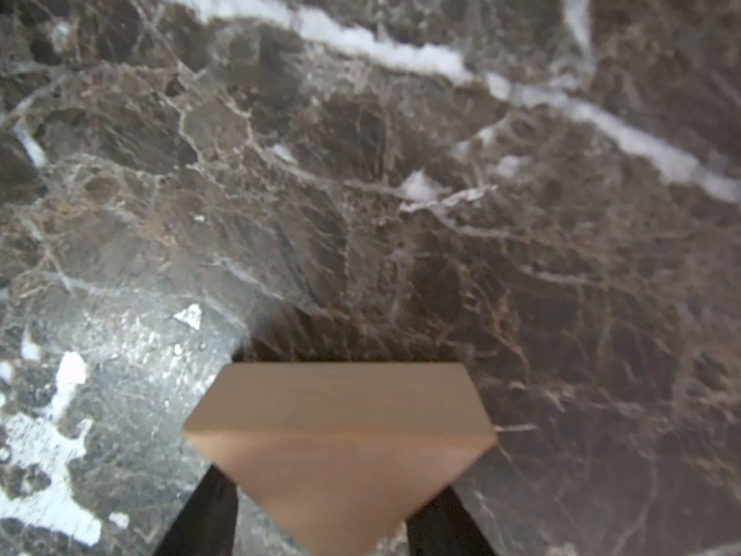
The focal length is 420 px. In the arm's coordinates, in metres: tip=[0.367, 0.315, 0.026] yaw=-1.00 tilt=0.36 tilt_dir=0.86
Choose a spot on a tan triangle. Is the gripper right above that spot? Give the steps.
Tan triangle: pixel (341, 443)
Going straight down, the gripper lands at: (321, 480)
Gap right in the picture ≈ 0.005 m
Gap up in the picture ≈ 0.019 m
Picture right, in the arm's axes = (cos(yaw), sin(yaw)) = (cos(-1.00), sin(-1.00)) = (0.540, -0.841)
Picture up, in the arm's axes = (-sin(yaw), cos(yaw)) = (0.841, 0.540)
Move = gap right * picture right + gap up * picture up = 0.005 * (0.540, -0.841) + 0.019 * (0.841, 0.540) = (0.019, 0.006) m
New position = tip + move = (0.367, 0.315) + (0.019, 0.006) = (0.386, 0.321) m
Length of the move = sqrt(0.019^2 + 0.006^2) = 0.01992 m
Lined up (within 0.02 m)? 0.01992 < 0.02, so yes
